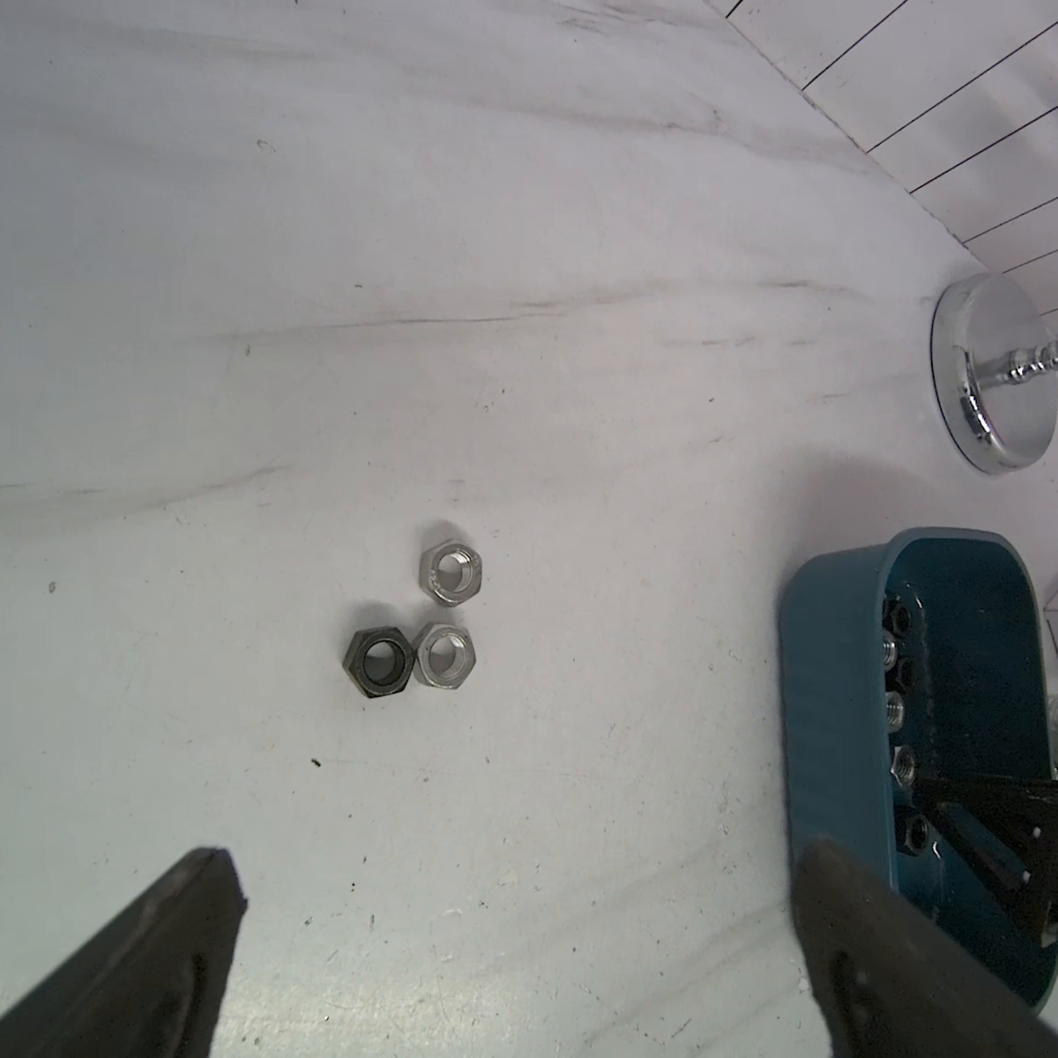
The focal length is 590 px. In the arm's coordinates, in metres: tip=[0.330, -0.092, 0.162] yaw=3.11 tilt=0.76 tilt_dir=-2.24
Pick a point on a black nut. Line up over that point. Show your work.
Black nut: at (372, 637)
Spot straight below the gripper: (301, 719)
Offset right in the image ≈ 0.023 m
Offset up in the image ≈ 0.028 m
Image right, in the arm's axes = (cos(yaw), sin(yaw)) = (cos(3.11), sin(3.11)) = (-1.000, 0.032)
Image up, in the arm's axes = (-sin(yaw), cos(yaw)) = (-0.032, -1.000)
Move = offset right × image right + offset up × image up = 0.023 × (-1.000, 0.032) + 0.028 × (-0.032, -1.000) = (-0.024, -0.027) m
New position = tip + move = (0.330, -0.092) + (-0.024, -0.027) = (0.306, -0.119) m
Distance to move = √((-0.024)² + (-0.027)²) = 0.036 m
Lined up to begin with (within 0.02 m)? 0.036 ≥ 0.02, so no
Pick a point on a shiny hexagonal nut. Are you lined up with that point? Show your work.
Shiny hexagonal nut: at (448, 563)
Spot straight below the gripper: (301, 719)
Offset right in the image ≈ 0.057 m
Offset up in the image ≈ 0.055 m
Image right, in the arm's axes = (cos(yaw), sin(yaw)) = (cos(3.11), sin(3.11)) = (-1.000, 0.032)
Image up, in the arm's axes = (-sin(yaw), cos(yaw)) = (-0.032, -1.000)
Move = offset right × image right + offset up × image up = 0.057 × (-1.000, 0.032) + 0.055 × (-0.032, -1.000) = (-0.059, -0.053) m
New position = tip + move = (0.330, -0.092) + (-0.059, -0.053) = (0.271, -0.145) m
Distance to move = √((-0.059)² + (-0.053)²) = 0.079 m
Lined up (within 0.02 m)? 0.079 ≥ 0.02, so no
